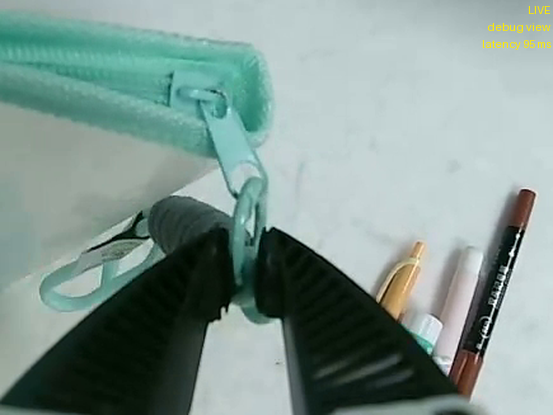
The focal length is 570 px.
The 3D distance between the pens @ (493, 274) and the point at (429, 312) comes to 0.040 m.
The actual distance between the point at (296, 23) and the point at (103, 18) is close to 0.108 m.
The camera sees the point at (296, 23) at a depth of 0.325 m.
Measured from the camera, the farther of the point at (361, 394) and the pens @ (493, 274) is the pens @ (493, 274).
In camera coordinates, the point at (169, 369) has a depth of 0.095 m.
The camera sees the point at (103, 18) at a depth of 0.307 m.
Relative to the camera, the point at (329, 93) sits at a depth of 0.321 m.
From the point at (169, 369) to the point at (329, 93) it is 0.249 m.
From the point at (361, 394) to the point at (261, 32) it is 0.266 m.
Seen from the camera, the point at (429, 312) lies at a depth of 0.312 m.
